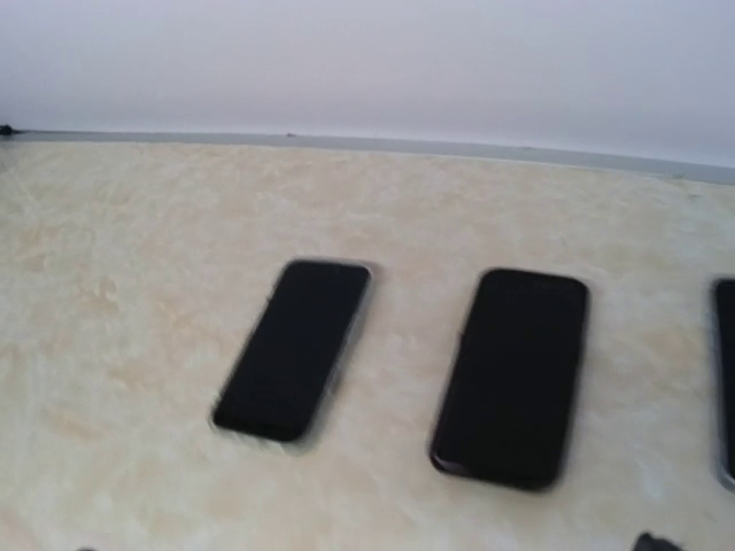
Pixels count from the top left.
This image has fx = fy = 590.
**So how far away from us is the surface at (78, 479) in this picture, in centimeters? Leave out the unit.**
36.2

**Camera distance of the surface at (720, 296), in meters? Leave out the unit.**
0.355

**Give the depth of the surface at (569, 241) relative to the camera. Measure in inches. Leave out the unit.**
16.6

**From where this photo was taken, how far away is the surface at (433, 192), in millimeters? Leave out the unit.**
485

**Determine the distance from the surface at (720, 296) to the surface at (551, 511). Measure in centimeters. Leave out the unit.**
18.7

